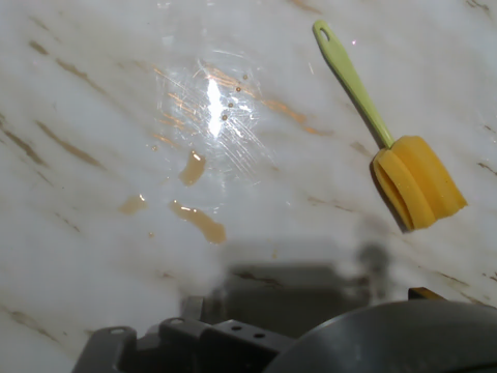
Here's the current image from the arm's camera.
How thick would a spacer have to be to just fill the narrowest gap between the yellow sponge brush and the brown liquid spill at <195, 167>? 5.3 in
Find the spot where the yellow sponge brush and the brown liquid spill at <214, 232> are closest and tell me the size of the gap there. 5.5 in
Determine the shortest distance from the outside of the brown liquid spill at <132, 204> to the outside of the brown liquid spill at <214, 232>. 0.8 in
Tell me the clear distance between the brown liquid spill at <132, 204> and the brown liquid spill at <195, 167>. 1.5 in
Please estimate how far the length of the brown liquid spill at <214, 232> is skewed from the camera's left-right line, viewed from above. 40 deg
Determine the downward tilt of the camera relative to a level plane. 87 deg
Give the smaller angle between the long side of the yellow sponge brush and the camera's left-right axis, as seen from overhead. 59 deg
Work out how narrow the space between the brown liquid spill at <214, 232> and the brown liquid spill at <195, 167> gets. 0.7 in
